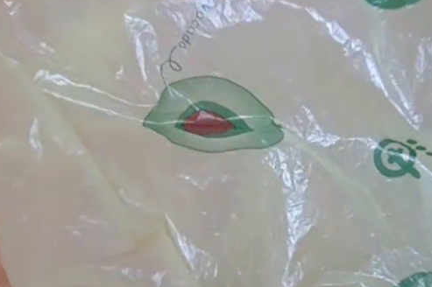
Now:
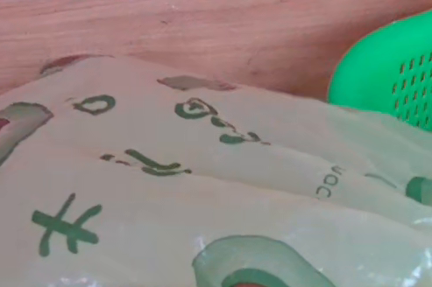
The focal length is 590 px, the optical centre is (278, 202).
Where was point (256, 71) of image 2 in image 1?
out of view
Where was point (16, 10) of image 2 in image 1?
out of view
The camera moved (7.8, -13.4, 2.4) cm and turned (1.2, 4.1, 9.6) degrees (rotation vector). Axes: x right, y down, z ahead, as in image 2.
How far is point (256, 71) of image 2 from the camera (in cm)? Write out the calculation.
In image 1: out of view, so can't triangulate
Estimated depth ~ 43.6 cm
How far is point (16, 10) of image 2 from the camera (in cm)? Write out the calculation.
In image 1: out of view, so can't triangulate
Estimated depth ~ 44.3 cm
